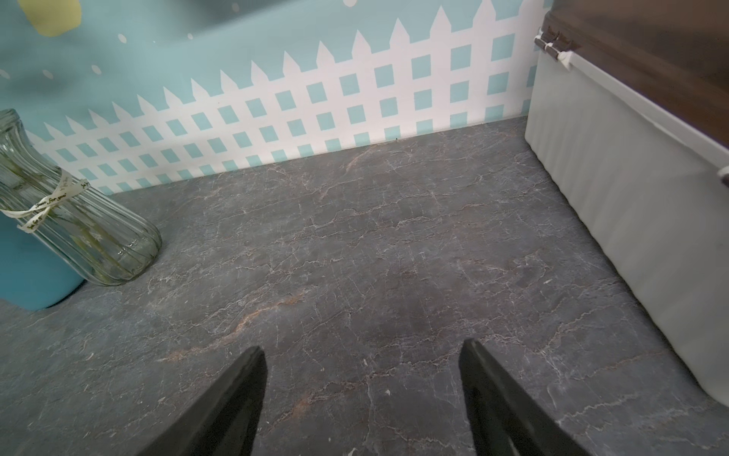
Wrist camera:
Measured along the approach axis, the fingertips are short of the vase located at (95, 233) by two hundred thirty-three millimetres.
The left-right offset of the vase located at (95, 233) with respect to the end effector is three hundred fifty-seven millimetres left.
